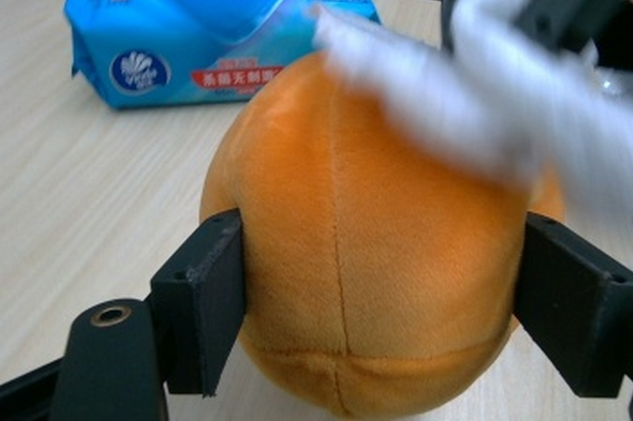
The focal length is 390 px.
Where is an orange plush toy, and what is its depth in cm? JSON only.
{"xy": [382, 233], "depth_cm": 7.4}
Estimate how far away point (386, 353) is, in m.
0.075
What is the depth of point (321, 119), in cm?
7.7
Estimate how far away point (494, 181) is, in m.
0.077
